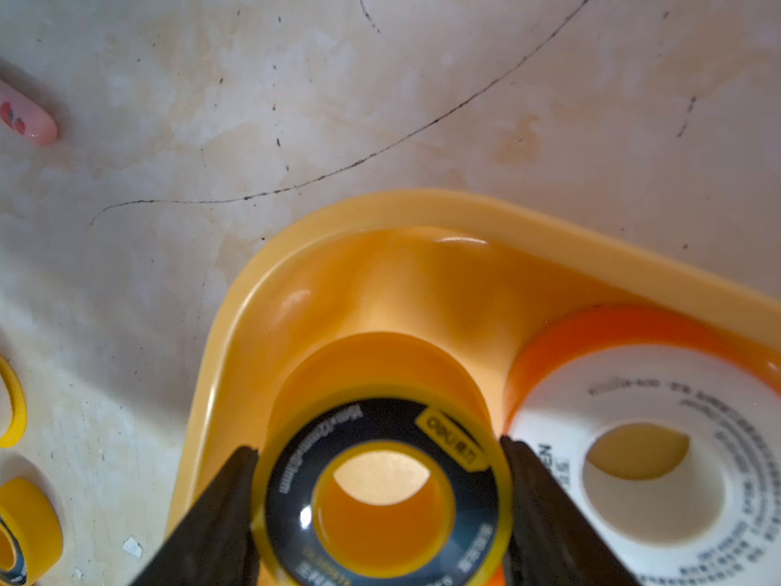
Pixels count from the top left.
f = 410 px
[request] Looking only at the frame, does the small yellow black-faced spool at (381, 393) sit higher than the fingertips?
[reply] yes
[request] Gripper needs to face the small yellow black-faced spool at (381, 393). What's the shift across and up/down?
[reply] 0.0 cm to the left, 2.9 cm up
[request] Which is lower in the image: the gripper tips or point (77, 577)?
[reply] point (77, 577)
